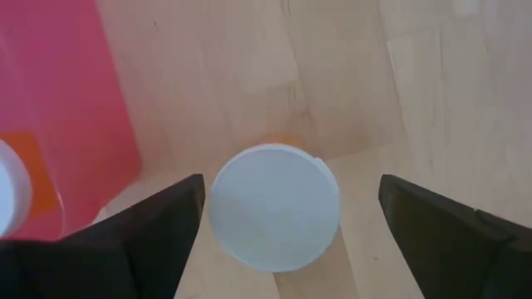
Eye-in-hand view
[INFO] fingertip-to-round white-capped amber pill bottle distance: 1.9 cm
